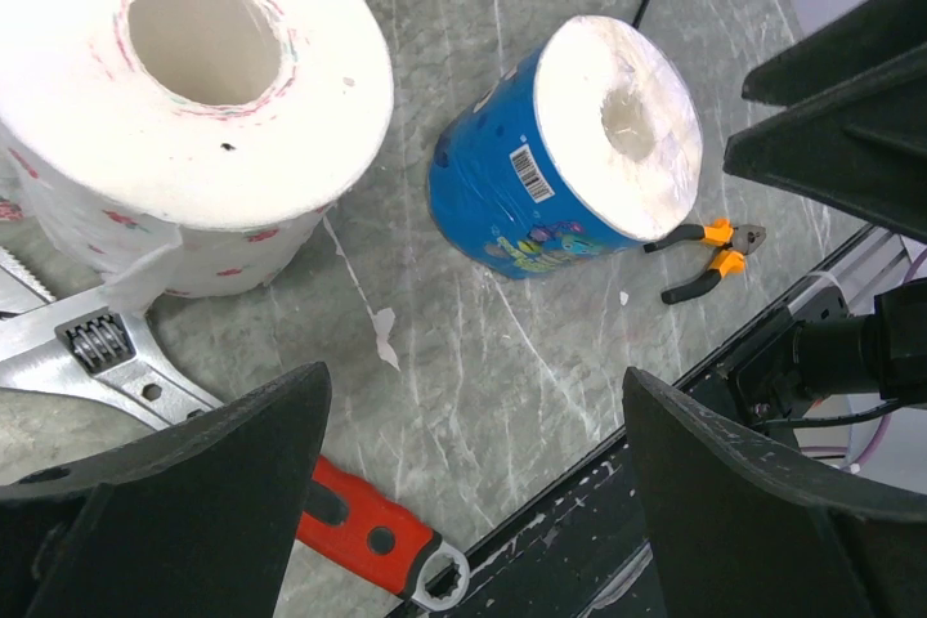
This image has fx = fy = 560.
### which one closer to gripper, the blue-wrapped roll or the wrench?
blue-wrapped roll

